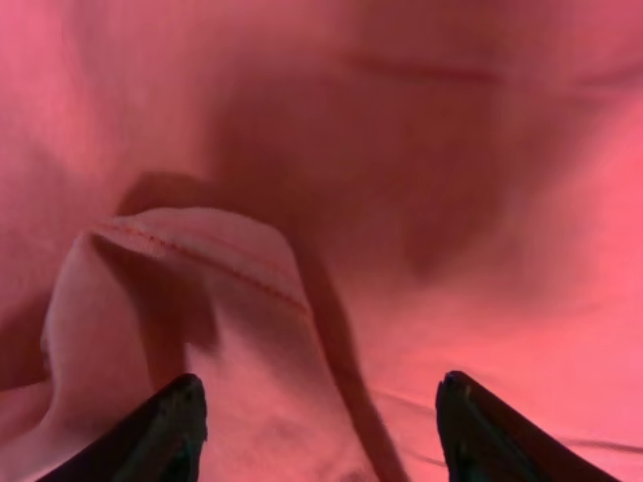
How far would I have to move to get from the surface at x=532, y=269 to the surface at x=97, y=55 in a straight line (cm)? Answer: 13.4
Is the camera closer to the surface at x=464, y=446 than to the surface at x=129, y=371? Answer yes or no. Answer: yes
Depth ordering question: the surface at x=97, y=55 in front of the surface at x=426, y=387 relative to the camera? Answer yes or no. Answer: yes
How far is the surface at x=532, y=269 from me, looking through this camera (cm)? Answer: 12.8
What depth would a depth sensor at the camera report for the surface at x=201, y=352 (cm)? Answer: 12.2
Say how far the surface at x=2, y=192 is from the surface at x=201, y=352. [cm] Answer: 6.8
